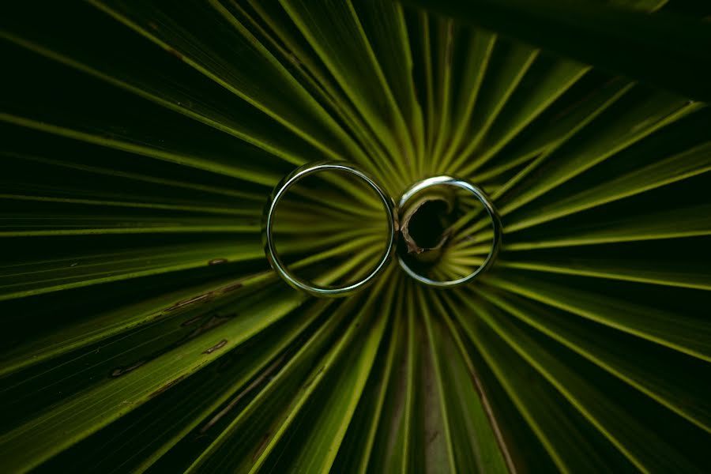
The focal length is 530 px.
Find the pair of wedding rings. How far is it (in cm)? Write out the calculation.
Pixel: (389, 223)
Edge pixels: (261, 227), (498, 227)
Span in the image = 498 − 261 = 237 px
Physical span ≈ 4.0 cm
Depth = focal length × physical span ÷ span in the image = 530 × 4.0 ÷ 237 = 8.9 cm
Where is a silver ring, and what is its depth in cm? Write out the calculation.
Pixel: (269, 227)
Edge pixels: (295, 171), (353, 291)
Span in the image = √((353 − 295)² + (291 − 171)²) = 133 px
Physical span ≈ 2.2 cm
Depth = focal length × physical span ÷ span in the image = 530 × 2.2 ÷ 133 = 8.8 cm
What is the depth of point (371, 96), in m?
0.096
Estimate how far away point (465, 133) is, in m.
0.099
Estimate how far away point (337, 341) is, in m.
0.097
